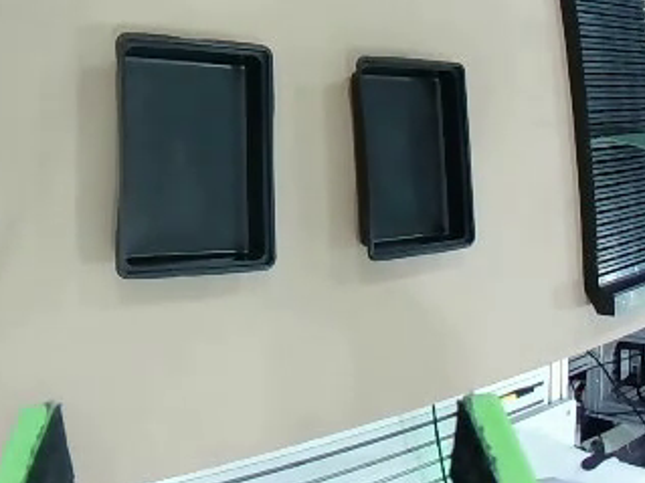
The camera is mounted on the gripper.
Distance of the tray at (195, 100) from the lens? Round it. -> roughly 61 centimeters
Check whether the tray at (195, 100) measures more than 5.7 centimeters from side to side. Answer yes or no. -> yes
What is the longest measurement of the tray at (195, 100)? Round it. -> roughly 19 centimeters
